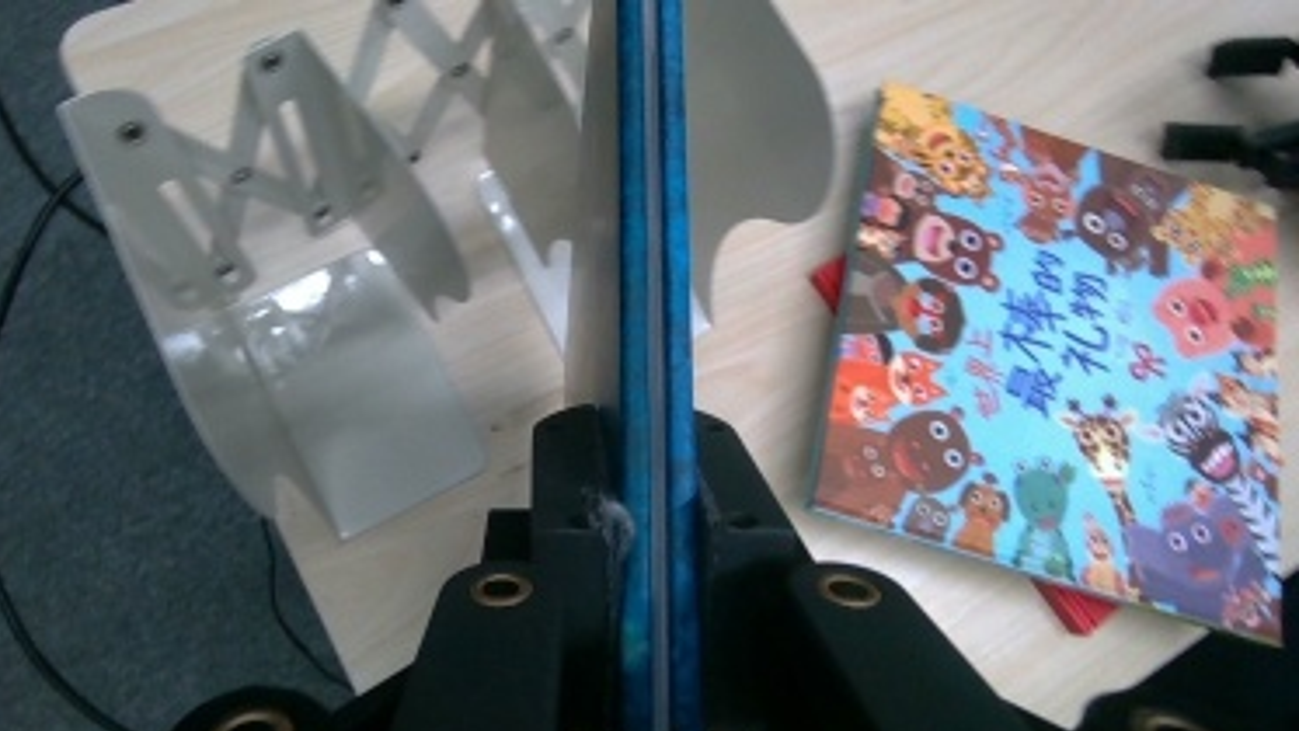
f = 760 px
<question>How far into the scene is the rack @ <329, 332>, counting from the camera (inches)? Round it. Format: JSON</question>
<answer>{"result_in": 16}</answer>
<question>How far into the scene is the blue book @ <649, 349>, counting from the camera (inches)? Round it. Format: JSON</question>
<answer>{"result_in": 3}</answer>
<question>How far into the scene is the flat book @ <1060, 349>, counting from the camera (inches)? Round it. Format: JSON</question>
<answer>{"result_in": 16}</answer>
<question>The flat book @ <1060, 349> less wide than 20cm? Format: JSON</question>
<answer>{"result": false}</answer>
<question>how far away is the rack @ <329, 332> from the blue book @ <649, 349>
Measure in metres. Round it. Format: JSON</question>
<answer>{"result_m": 0.34}</answer>
